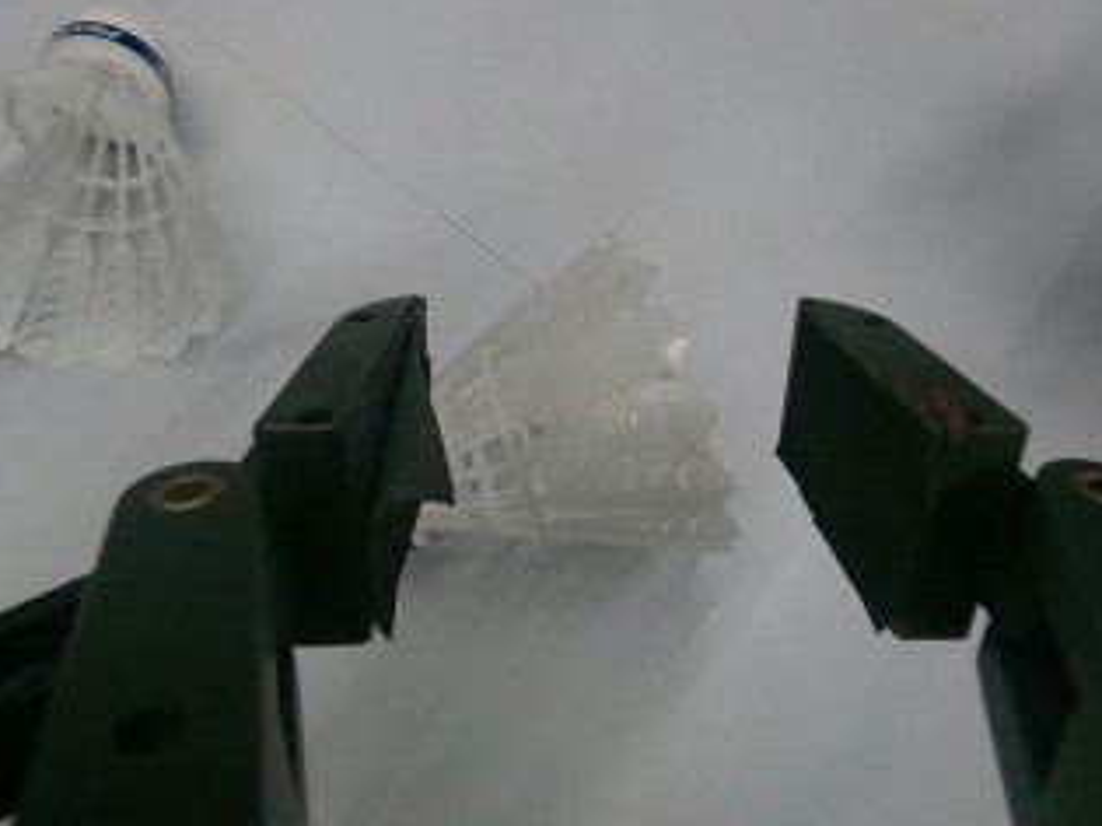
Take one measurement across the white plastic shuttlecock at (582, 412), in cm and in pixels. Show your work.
Actual span ~ 5.2 cm
Edges: (578, 539), (589, 245)
Span in the image = sqrt((589 - 578)**2 + (539 - 245)**2) = 294 px
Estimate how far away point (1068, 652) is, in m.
0.063
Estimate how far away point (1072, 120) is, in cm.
23.0
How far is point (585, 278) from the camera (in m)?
0.129
